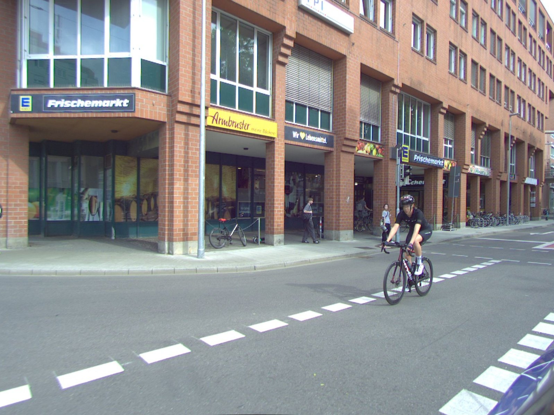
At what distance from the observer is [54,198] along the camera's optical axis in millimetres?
12483

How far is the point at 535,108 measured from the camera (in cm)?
3617

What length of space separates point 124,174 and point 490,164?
89.0 feet

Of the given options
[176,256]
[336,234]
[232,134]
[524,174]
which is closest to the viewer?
[176,256]

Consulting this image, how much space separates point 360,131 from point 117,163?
10739mm

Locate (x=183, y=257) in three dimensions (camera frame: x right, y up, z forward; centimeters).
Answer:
(-249, -129, 902)

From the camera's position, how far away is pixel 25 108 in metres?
8.86

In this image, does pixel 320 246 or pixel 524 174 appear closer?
pixel 320 246

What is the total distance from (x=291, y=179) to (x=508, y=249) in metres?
9.80

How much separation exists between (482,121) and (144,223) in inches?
990

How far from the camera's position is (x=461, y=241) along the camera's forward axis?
16.0 m

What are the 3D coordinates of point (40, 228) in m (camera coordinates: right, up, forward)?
(-9.26, -0.78, 12.94)

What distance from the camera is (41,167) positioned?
42.2ft

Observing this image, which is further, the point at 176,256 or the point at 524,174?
the point at 524,174

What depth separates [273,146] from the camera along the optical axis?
40.5 feet

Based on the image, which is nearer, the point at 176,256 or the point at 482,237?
the point at 176,256

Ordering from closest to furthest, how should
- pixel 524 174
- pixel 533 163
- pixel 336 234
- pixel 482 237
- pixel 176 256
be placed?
pixel 176 256 → pixel 336 234 → pixel 482 237 → pixel 524 174 → pixel 533 163

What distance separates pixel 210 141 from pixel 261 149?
258 centimetres

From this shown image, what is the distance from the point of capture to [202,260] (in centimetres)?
877

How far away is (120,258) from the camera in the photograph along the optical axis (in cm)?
850

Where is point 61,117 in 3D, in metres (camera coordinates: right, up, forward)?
(-5.84, 2.35, 8.96)

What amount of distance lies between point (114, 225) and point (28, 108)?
466 cm

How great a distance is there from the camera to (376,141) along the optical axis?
54.7 feet
